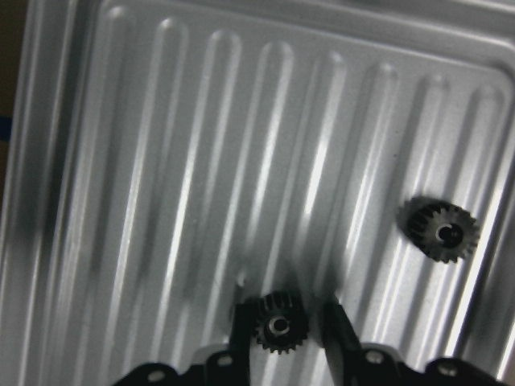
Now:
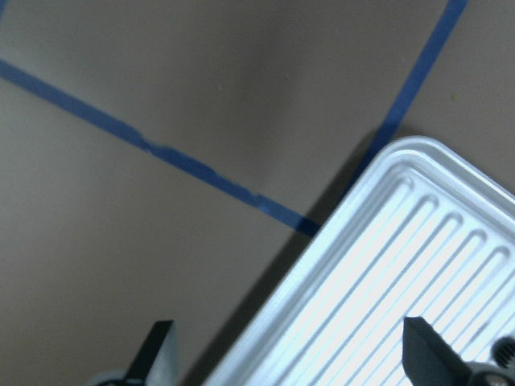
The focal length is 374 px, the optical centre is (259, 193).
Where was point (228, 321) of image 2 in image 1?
out of view
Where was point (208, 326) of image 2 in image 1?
out of view
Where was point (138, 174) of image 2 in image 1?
out of view
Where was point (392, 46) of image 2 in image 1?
out of view
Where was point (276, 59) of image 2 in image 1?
out of view
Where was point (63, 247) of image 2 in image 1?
out of view
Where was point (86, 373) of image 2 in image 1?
out of view
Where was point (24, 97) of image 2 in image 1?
out of view
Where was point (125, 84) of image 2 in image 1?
out of view
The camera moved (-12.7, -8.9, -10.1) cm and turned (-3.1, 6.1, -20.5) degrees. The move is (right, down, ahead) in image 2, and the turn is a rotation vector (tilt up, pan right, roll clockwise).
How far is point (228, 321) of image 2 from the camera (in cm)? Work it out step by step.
Same point in image 1: out of view, so can't triangulate
Depth: about 25.2 cm
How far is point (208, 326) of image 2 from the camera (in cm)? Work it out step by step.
Same point in image 1: out of view, so can't triangulate
Depth: about 25.2 cm
